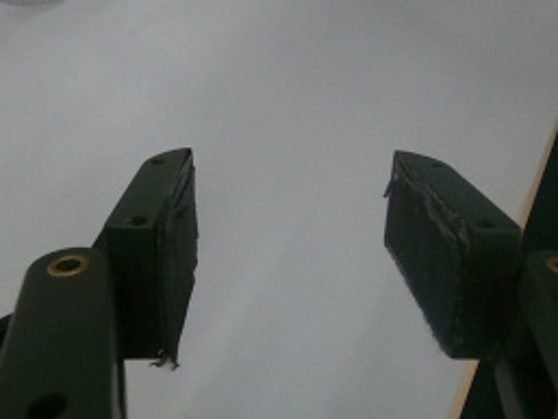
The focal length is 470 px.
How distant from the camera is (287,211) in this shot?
214mm

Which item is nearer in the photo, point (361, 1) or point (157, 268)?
point (157, 268)

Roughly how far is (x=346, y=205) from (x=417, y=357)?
0.237 feet

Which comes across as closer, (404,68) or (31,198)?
(31,198)

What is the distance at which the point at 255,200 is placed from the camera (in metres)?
0.21

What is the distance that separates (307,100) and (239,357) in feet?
0.43

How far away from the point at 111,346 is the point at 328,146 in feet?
0.61

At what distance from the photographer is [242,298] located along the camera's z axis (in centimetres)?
19.4

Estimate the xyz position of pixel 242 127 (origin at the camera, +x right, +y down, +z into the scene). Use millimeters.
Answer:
(-18, -40, 229)

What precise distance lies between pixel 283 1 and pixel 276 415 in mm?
219

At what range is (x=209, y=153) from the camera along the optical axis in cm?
21.9

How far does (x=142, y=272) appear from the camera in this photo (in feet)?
0.26

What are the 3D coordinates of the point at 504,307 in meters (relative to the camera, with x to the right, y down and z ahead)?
(0.037, 0.016, 0.080)

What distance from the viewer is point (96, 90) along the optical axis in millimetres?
221

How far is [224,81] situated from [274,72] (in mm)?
28

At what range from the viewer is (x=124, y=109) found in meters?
0.22

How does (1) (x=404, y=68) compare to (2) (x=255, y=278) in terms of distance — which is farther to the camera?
(1) (x=404, y=68)

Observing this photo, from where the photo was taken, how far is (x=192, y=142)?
0.721ft

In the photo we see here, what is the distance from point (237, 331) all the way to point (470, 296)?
0.12 m

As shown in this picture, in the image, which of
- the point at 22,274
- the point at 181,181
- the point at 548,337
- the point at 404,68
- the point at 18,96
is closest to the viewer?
the point at 548,337

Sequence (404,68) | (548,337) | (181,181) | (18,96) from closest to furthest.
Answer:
(548,337) → (181,181) → (18,96) → (404,68)

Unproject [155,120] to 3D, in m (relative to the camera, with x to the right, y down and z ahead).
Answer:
(-0.059, -0.042, 0.220)

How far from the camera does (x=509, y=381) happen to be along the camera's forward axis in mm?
75
